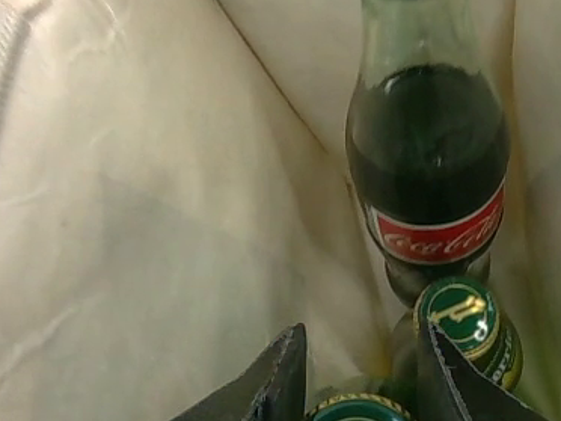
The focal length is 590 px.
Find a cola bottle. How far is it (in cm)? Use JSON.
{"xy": [429, 144], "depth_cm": 19.0}
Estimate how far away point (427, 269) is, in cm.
26.0
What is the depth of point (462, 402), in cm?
9.4
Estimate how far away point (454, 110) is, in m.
0.188
